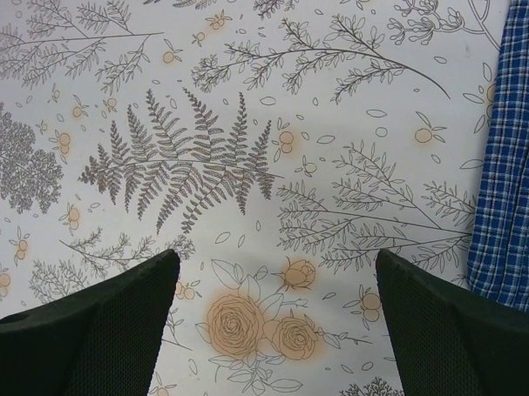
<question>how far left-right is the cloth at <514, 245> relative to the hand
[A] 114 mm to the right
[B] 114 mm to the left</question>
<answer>[A] 114 mm to the right</answer>
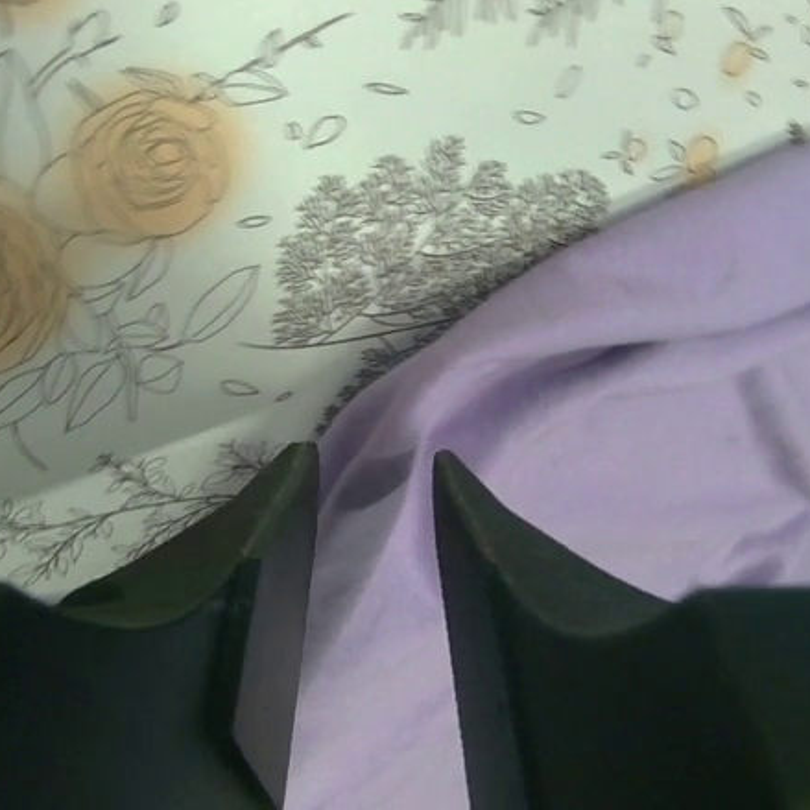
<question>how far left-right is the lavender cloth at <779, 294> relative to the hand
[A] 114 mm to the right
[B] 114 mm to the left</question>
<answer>[A] 114 mm to the right</answer>
